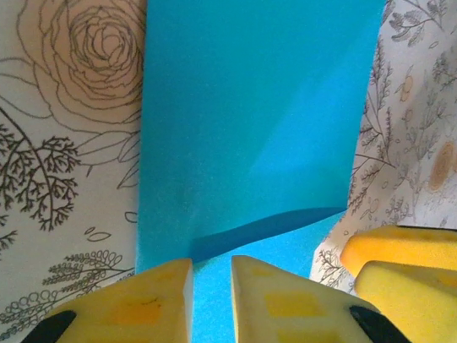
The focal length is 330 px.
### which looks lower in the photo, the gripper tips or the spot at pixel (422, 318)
the spot at pixel (422, 318)

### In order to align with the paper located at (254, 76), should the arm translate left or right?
right

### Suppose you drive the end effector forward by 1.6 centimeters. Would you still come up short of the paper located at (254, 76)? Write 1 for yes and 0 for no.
1

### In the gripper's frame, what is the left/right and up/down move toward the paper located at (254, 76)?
right 1.3 centimeters / up 4.8 centimeters

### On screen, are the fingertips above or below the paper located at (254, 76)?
below

